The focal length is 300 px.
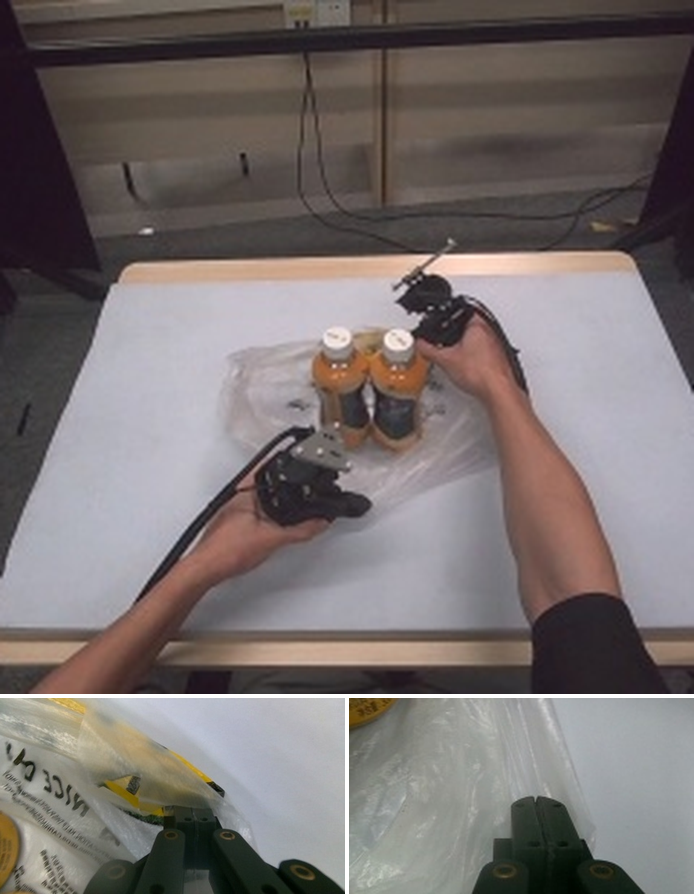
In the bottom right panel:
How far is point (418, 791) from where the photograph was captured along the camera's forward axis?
11.8 cm

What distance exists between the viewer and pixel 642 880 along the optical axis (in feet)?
0.37

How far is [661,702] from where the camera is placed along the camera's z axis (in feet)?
0.49

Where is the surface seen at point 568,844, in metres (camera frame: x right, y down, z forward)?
(0.012, 0.013, 0.080)

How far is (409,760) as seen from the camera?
4.83 inches

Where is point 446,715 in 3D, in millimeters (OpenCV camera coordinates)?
(-34, -36, 136)

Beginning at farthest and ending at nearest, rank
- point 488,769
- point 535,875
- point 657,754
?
point 657,754, point 488,769, point 535,875

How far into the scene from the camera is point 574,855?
7.9 cm

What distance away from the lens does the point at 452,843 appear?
0.09 meters

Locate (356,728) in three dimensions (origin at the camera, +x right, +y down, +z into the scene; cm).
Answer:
(-7.0, -2.9, 12.4)

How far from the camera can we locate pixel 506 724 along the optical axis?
125mm

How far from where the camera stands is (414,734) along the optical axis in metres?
0.13

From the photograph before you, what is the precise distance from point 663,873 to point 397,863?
9.9 cm

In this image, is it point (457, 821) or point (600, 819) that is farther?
point (600, 819)

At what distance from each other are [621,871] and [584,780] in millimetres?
59

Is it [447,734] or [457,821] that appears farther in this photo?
[447,734]

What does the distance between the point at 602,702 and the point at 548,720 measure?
3.4 cm

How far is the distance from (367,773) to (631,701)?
0.12m

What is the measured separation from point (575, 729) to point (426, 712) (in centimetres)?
6.8

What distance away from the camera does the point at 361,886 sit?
0.10 m

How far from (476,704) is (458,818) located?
0.199 feet

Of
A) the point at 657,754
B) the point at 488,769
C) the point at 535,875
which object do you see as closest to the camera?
the point at 535,875
